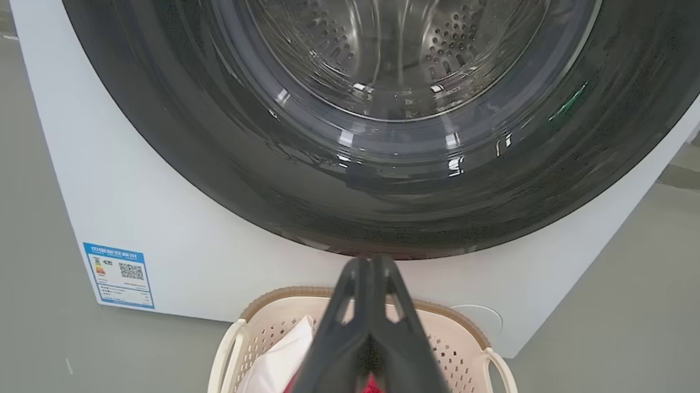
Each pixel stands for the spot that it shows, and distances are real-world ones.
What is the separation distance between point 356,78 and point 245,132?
0.119m

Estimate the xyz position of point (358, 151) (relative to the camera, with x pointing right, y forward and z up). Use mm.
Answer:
(9, 422, 46)

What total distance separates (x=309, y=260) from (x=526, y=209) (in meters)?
0.254

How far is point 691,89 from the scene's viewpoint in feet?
0.996

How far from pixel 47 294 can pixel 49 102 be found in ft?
0.959

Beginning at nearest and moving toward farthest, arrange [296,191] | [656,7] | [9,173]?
[656,7], [296,191], [9,173]

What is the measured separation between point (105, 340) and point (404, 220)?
0.410 meters

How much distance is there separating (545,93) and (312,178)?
0.239 meters

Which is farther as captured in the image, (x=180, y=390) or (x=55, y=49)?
(x=180, y=390)

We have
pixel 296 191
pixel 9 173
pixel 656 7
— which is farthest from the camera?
pixel 9 173

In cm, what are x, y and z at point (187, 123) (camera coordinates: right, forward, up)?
(-14.5, 38.1, 6.5)

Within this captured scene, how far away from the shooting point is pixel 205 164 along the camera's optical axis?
0.402 metres

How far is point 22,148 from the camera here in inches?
28.86

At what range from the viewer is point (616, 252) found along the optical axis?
3.275ft

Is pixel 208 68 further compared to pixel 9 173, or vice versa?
pixel 9 173

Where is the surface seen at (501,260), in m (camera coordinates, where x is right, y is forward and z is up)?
(0.177, 0.461, -0.074)

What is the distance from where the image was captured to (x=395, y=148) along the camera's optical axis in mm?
425

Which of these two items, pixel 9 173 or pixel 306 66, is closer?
pixel 306 66

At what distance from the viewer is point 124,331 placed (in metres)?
0.538

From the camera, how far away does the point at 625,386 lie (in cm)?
67.6

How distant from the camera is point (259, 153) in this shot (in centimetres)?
40.9

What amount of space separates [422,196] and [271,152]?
0.513 feet

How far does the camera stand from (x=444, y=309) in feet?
1.696
